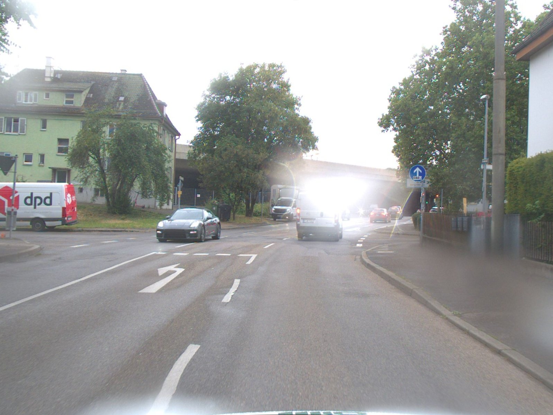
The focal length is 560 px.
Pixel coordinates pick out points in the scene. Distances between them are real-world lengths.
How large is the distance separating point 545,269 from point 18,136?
164ft

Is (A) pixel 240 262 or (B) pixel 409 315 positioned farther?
(A) pixel 240 262

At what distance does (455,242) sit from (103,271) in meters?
10.6

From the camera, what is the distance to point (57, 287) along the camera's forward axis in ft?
36.6

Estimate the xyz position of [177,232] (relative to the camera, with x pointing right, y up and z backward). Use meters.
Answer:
(-4.25, -1.00, -24.01)

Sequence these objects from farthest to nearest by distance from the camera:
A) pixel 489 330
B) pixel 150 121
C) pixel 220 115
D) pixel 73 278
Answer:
pixel 220 115, pixel 150 121, pixel 73 278, pixel 489 330

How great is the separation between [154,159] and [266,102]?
14.1 meters

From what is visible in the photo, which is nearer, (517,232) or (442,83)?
(517,232)

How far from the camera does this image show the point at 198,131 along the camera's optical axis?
175 ft

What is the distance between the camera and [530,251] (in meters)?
11.9

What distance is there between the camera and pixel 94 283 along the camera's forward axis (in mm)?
11754

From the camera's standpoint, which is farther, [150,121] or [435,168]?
[150,121]

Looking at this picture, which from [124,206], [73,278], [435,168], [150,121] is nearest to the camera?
[73,278]

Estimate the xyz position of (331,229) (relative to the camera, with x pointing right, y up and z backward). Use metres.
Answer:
(2.58, -0.98, -25.97)

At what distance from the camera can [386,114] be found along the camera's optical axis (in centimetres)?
3985

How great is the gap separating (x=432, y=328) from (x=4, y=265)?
11932 mm

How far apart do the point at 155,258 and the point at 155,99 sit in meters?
39.0

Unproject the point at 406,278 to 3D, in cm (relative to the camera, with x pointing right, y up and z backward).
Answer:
(269, -141, -1151)

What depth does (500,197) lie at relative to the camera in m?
12.8

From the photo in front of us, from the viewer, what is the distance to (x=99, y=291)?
10630mm

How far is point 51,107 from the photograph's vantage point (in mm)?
48734

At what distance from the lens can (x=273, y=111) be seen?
166ft

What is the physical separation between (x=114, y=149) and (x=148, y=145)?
380cm
